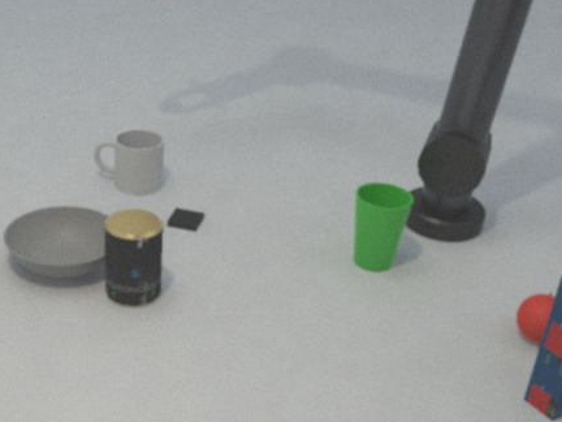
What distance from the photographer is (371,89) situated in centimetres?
191.7

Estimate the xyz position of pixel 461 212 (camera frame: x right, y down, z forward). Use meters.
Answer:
(0.276, 0.003, 1.357)

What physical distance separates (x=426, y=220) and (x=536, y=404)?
390 millimetres

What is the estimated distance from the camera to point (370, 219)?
3.951 ft

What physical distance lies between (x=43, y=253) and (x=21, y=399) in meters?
0.303

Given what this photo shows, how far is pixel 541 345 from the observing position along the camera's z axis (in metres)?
0.992

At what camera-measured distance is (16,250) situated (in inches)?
45.74

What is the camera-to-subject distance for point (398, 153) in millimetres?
1628

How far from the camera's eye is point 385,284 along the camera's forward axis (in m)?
1.224

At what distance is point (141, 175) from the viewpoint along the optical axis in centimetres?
136.7

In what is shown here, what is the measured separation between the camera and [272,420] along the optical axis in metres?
0.954

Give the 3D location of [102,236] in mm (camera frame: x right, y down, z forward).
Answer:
(-255, 36, 1221)

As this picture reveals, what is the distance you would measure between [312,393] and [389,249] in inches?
11.88

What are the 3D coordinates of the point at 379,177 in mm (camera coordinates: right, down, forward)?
(170, -57, 1527)

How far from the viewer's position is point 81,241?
4.029 feet
